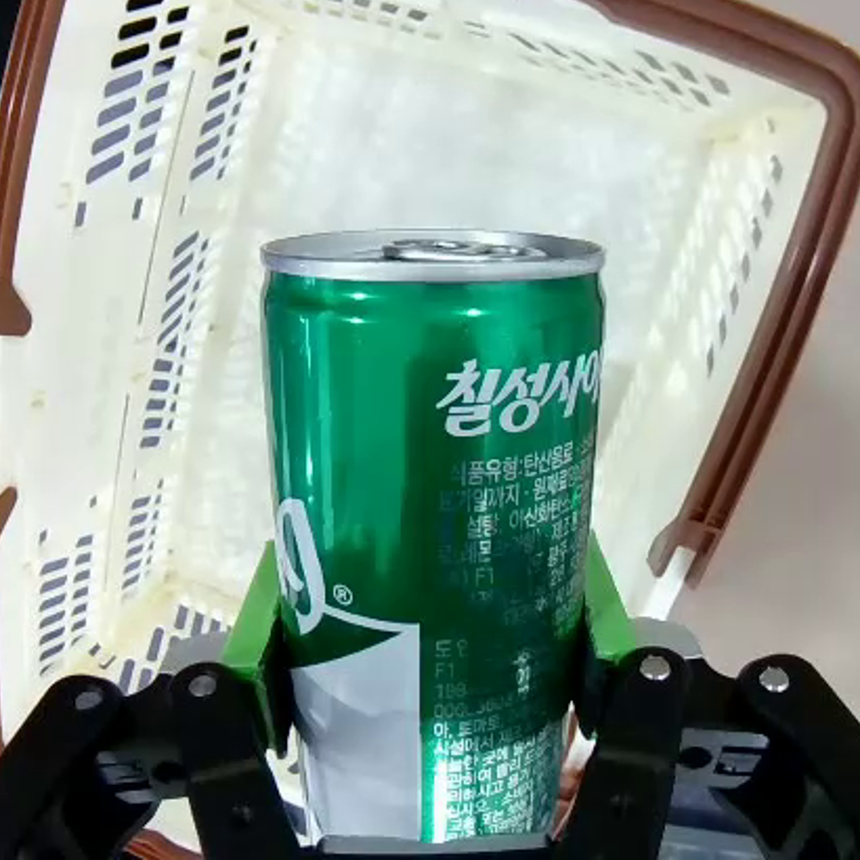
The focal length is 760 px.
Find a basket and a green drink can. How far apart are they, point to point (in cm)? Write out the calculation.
Basket: at (250, 63), depth: about 36.2 cm
Green drink can: at (437, 355), depth: about 9.4 cm
Difference across the image: about 18.1 cm
Depth difference = 36.2 - 9.4 = 26.8 cm
Total distance = sqrt(difference across the image^2 + depth difference^2) = sqrt(18.1^2 + 26.8^2) = 32.3 cm
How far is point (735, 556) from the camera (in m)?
0.410
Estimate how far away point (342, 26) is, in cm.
34.5
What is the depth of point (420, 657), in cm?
10.5
